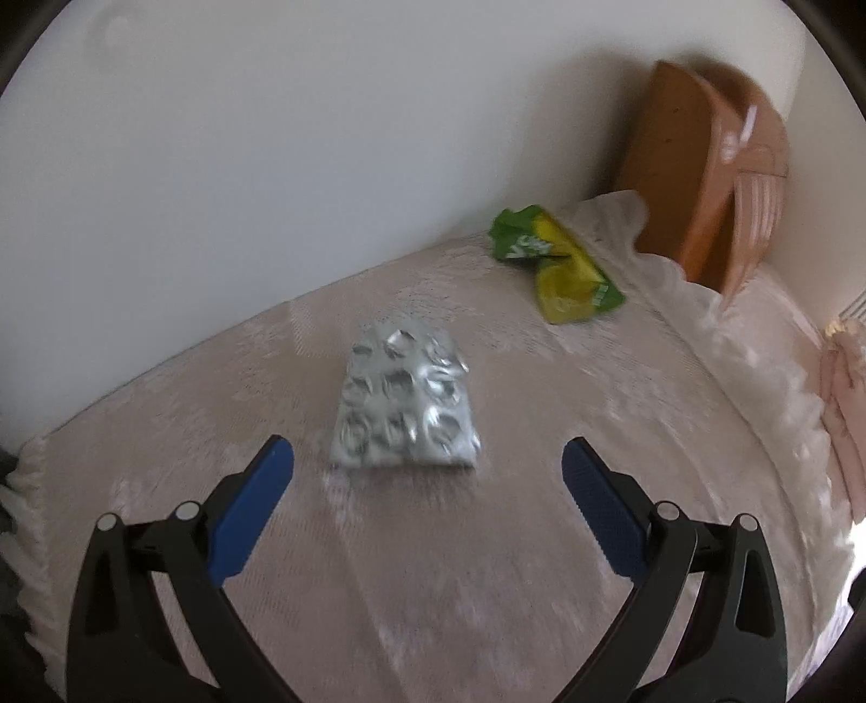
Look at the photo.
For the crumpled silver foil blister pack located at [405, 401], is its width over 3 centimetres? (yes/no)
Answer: Yes.
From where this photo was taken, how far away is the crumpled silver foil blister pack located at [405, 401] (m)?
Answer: Roughly 0.142 metres.
